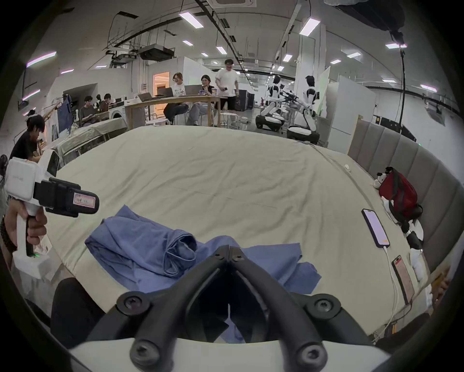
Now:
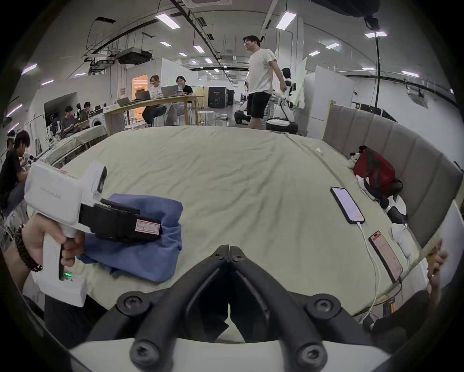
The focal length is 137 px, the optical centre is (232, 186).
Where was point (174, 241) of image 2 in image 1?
hidden
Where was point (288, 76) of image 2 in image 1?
[312, 84]
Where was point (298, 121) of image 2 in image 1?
[319, 130]
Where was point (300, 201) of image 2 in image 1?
[338, 222]
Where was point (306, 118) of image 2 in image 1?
[327, 128]
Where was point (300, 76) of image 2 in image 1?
[323, 85]
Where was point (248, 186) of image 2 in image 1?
[290, 203]
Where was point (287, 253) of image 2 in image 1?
[330, 276]
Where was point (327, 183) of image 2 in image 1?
[358, 204]
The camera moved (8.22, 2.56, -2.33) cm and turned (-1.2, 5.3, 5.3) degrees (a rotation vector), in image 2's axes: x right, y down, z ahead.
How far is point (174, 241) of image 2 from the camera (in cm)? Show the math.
In image 1: hidden, so can't triangulate
Estimated depth ≈ 19.3 cm
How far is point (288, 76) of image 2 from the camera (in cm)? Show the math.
In image 1: (312, 84)
Lens distortion: too large to triangulate
Estimated depth ≈ 208.5 cm
